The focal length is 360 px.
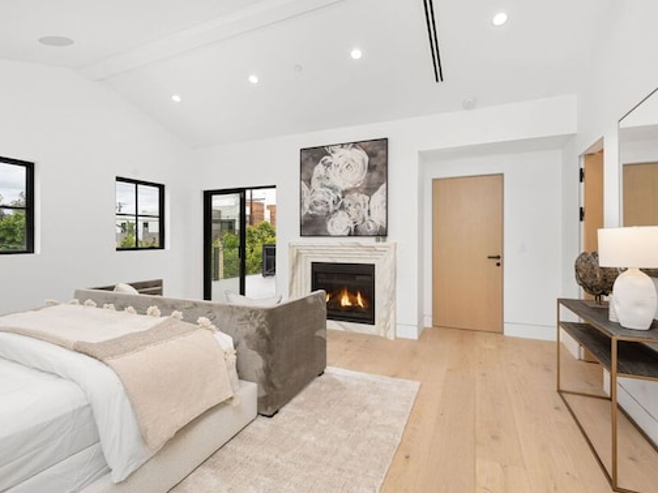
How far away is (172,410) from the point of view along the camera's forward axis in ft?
5.11

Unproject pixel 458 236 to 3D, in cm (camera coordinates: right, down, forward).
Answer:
(165, -13, 462)

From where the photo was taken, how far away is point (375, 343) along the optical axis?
405cm

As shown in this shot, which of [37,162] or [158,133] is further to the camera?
[158,133]

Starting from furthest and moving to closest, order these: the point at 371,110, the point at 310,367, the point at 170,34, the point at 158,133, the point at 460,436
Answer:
the point at 158,133 > the point at 371,110 > the point at 170,34 > the point at 310,367 > the point at 460,436

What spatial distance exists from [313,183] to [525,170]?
8.32 feet

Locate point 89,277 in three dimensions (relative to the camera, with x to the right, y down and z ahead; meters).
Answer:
(-2.84, 0.36, 4.11)

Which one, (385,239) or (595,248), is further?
(385,239)

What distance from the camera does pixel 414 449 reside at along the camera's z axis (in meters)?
2.03

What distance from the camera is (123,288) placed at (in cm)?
286

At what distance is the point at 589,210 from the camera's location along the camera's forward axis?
3.39m

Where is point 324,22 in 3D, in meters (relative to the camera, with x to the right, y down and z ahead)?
(-0.05, -1.97, 3.11)

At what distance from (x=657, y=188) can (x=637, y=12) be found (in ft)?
3.90

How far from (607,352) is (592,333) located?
0.50 m

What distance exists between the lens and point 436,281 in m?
4.74

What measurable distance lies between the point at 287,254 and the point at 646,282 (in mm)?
3740

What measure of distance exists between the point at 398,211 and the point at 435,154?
2.77ft

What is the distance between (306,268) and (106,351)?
3.32 meters

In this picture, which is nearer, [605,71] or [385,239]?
[605,71]

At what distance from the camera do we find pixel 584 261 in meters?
2.75

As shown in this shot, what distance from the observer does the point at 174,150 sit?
5301mm

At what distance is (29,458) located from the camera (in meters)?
1.18

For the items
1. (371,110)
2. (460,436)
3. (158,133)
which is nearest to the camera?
(460,436)
